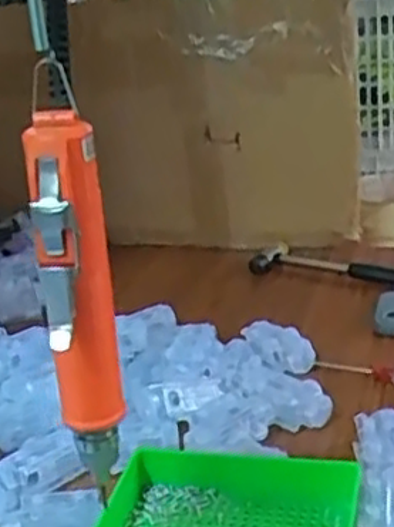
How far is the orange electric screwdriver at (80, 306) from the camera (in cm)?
41.4
